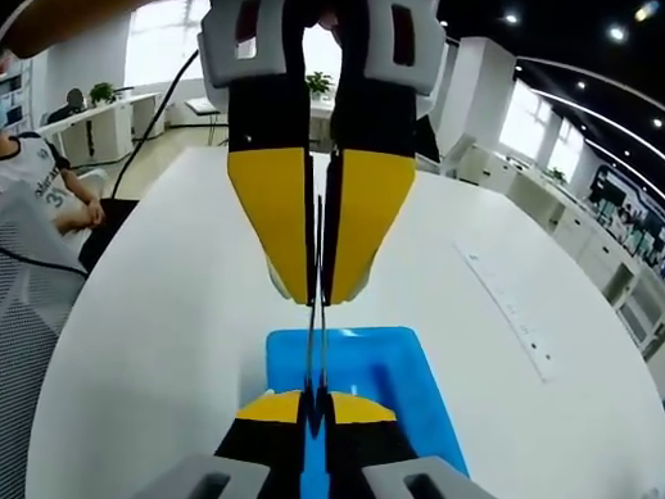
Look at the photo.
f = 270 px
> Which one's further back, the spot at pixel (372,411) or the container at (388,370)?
The container at (388,370).
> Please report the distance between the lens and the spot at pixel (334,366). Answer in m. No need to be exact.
0.22 m.
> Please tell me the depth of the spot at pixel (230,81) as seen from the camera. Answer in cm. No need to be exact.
6 cm.
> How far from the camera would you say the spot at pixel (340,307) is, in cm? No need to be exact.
30 cm.
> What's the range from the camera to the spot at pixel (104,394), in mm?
144 mm.
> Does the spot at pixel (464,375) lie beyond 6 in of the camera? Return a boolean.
True
